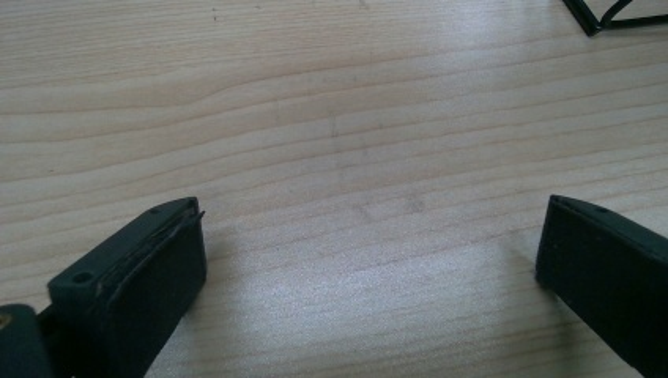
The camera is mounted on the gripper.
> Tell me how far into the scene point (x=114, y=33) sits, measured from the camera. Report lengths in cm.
14.1
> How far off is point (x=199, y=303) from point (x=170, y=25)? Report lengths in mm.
116
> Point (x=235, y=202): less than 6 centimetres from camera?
no
